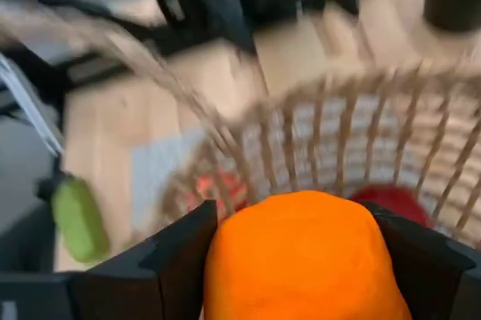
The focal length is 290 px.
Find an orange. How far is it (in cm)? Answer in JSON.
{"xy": [298, 266], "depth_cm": 7.3}
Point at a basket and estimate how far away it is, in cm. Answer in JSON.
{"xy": [439, 132], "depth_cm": 22.7}
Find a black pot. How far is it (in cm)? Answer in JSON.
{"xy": [457, 16], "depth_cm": 34.8}
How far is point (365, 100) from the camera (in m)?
0.205
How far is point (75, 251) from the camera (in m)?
0.342
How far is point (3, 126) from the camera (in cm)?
54.2
